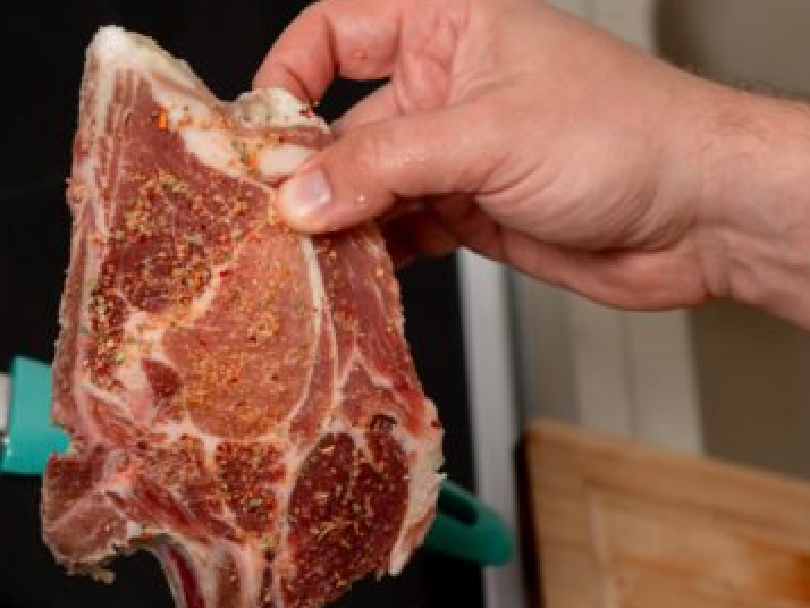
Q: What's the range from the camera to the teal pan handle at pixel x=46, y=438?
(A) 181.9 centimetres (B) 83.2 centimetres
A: B
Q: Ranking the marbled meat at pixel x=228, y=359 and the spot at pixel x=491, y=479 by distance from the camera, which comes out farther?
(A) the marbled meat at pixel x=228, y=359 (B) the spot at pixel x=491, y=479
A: B
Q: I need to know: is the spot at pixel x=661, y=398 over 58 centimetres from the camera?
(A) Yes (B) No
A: A
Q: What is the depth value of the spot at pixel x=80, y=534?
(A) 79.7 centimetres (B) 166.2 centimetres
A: A
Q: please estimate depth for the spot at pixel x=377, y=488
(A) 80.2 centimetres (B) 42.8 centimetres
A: A
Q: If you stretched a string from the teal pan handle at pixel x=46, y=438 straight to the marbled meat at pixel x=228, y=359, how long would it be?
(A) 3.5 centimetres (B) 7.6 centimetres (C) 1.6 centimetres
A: B
